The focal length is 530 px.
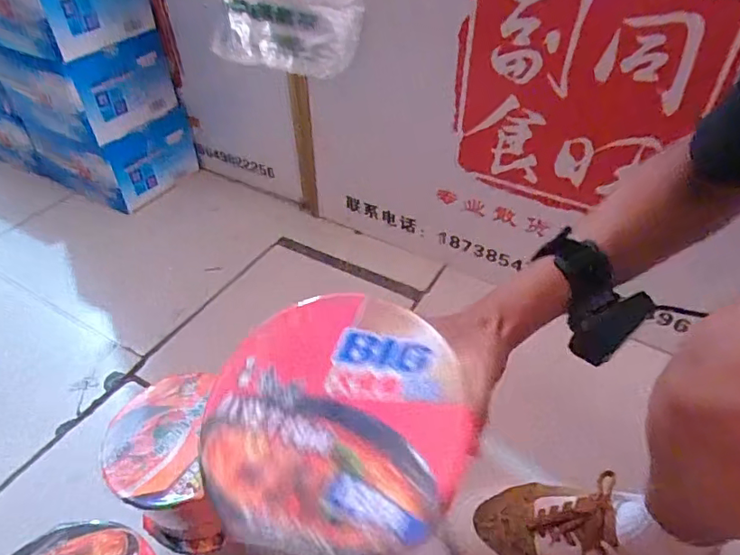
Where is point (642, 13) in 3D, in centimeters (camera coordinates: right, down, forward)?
(29.1, -28.3, 55.8)

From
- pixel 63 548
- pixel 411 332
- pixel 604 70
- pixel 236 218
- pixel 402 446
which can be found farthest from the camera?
pixel 236 218

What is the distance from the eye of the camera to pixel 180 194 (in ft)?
3.651

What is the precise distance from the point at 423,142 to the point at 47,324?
681 millimetres

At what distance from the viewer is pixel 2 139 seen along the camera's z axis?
3.834 feet

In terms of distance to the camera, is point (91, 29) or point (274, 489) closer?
point (274, 489)

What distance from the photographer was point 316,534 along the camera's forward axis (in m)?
0.251

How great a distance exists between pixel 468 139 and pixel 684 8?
301 millimetres

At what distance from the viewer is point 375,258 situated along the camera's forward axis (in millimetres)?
1006

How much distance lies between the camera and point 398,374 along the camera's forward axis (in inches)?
11.15

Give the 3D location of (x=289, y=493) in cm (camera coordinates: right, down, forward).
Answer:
(-4.0, 10.7, 26.5)

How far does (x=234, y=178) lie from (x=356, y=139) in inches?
14.52

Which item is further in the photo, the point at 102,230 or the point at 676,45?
the point at 102,230

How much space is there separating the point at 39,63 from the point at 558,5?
0.846m

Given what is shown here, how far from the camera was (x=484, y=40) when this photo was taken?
2.151 feet

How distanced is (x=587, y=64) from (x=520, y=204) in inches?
8.87

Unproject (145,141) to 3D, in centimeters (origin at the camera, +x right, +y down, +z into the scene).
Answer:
(-45.2, -27.5, 104.4)

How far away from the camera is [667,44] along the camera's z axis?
0.564m

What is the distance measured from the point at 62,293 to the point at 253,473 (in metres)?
0.807

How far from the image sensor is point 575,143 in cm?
68.4

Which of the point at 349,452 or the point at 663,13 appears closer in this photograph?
the point at 349,452

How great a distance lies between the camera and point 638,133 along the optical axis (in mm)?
639

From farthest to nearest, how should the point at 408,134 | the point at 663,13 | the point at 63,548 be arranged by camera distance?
the point at 408,134 → the point at 663,13 → the point at 63,548
